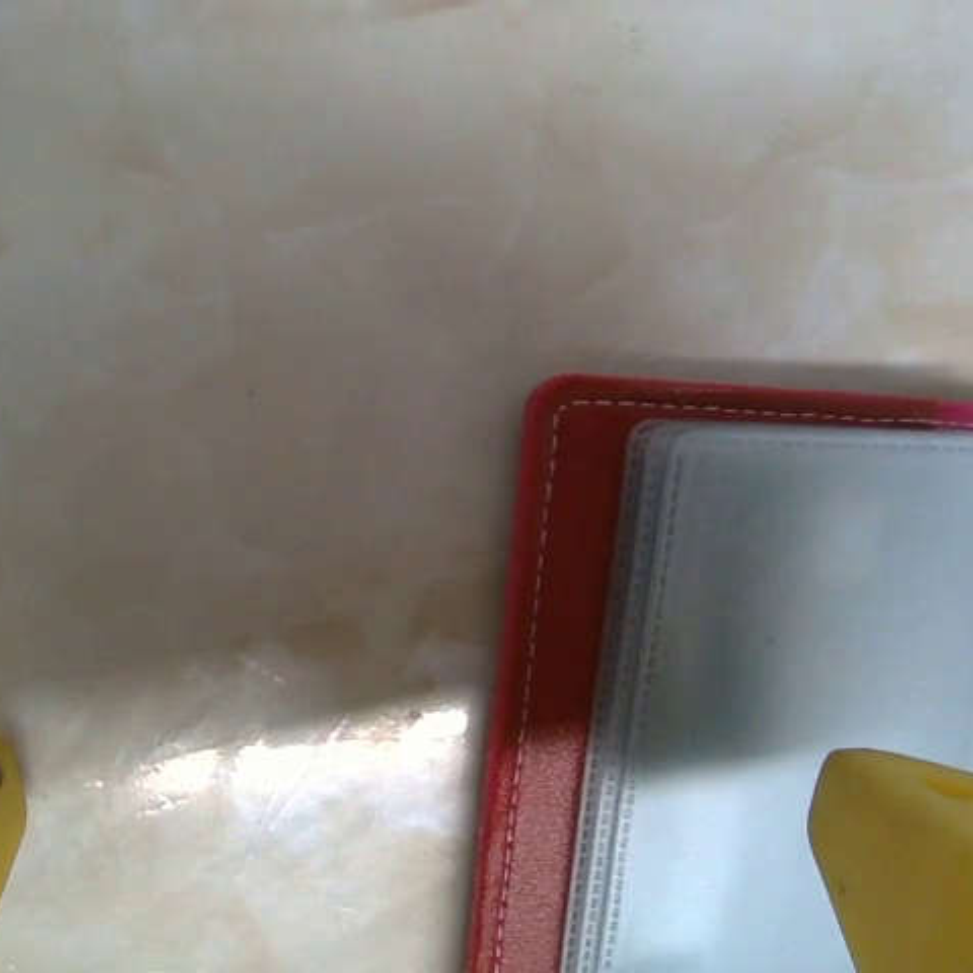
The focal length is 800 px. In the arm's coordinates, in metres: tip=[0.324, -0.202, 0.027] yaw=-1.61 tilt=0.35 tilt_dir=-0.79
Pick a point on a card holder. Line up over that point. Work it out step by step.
Card holder: at (556, 609)
Going straight down, the gripper lands at: (392, 731)
Gap right in the image ≈ 0.019 m
Gap up in the image ≈ 0.019 m
Image right, in the arm's axes = (cos(yaw), sin(yaw)) = (cos(-1.61), sin(-1.61)) = (-0.039, -0.999)
Image up, in the arm's axes = (-sin(yaw), cos(yaw)) = (0.999, -0.039)
Move = gap right × image right + gap up × image up = 0.019 × (-0.039, -0.999) + 0.019 × (0.999, -0.039) = (0.018, -0.020) m
Target = tip + move = (0.324, -0.202) + (0.018, -0.020) = (0.342, -0.222) m
Length of the move = √(0.018² + (-0.020)²) = 0.027 m
Lined up to begin with (within 0.02 m)? 0.027 ≥ 0.02, so no
